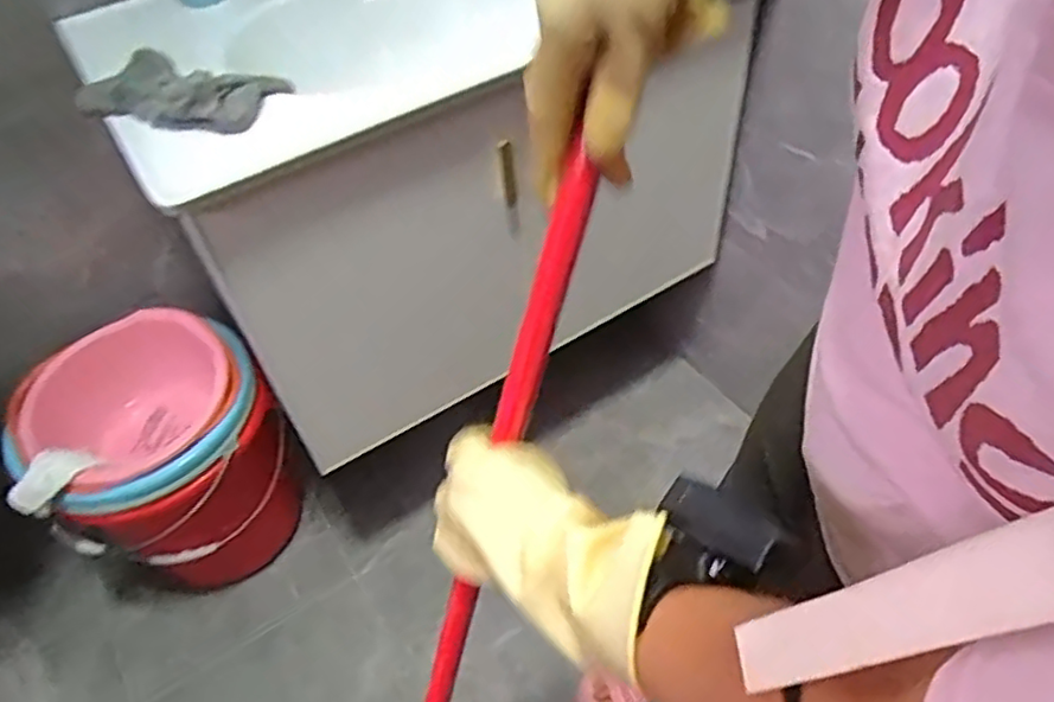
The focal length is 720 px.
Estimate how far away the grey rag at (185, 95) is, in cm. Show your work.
Edge pixels: (76, 103), (294, 87)
Actual size ≈ 23.3 cm
Size in pixels = √((294 − 76)² + (103 − 87)²) = 219 px
Depth = focal length × actual size / size in pixels = 720 × 23.3 / 219 = 76.6 cm
